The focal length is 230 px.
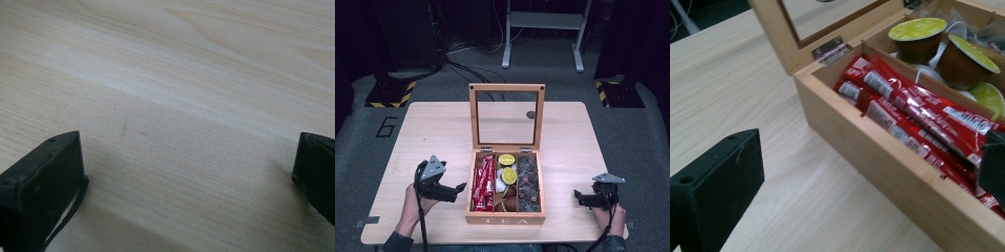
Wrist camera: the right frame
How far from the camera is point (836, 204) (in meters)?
0.208

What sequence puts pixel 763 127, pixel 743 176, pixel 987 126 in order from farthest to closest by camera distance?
pixel 763 127 → pixel 987 126 → pixel 743 176

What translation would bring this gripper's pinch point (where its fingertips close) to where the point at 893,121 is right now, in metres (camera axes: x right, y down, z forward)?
(0.024, -0.011, 0.049)

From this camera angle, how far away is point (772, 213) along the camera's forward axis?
0.210 meters

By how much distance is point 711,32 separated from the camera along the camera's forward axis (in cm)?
42.2

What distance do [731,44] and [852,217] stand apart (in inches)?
13.55

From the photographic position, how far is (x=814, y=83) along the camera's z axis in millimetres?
200

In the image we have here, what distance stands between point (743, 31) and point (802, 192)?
33.1 centimetres

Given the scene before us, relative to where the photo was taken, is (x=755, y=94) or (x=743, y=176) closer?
(x=743, y=176)

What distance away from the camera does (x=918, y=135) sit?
0.158m

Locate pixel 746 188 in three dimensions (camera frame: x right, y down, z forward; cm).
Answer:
(-3.2, 2.2, 8.1)

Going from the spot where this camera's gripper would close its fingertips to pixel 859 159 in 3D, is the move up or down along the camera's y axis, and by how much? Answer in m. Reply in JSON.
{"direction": "down", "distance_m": 0.023}

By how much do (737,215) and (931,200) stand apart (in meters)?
0.119

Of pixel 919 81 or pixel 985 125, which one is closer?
pixel 985 125

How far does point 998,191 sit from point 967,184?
0.069m

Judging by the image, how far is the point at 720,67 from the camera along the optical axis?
352mm

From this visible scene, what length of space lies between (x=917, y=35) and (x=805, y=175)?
16.9 centimetres

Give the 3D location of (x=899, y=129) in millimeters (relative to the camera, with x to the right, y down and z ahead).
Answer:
(44, 3, 159)

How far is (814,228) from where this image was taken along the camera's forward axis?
198mm

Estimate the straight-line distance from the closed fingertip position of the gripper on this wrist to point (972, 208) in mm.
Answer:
74

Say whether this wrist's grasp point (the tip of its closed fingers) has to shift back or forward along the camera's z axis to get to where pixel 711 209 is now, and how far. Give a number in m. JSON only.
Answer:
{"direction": "back", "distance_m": 0.048}

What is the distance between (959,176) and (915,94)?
6.6cm

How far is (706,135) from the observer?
0.274 meters

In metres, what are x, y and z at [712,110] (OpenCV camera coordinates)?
(-0.159, -0.019, 0.298)

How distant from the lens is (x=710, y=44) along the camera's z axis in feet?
1.301

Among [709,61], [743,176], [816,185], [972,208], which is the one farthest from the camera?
[709,61]

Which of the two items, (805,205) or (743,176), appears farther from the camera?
(805,205)
